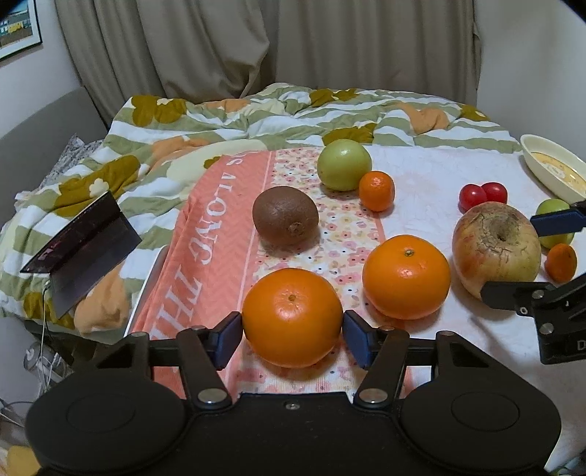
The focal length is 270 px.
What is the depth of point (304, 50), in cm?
106.7
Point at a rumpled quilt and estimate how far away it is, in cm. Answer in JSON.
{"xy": [256, 117], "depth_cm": 83.9}
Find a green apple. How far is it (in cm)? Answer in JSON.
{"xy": [343, 164], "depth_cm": 24.3}
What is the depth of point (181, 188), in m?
0.653
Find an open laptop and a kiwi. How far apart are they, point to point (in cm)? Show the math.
Open laptop: pixel (80, 241), depth ≈ 56.2 cm
Kiwi: pixel (285, 215), depth ≈ 20.3 cm
Gap across the image ≈ 55.5 cm
Depth gap = 56.2 - 20.3 = 35.9 cm
Straight-line distance = sqrt(gap across the image^2 + depth gap^2) = sqrt(55.5^2 + 35.9^2) = 66.1 cm
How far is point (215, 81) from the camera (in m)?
1.099
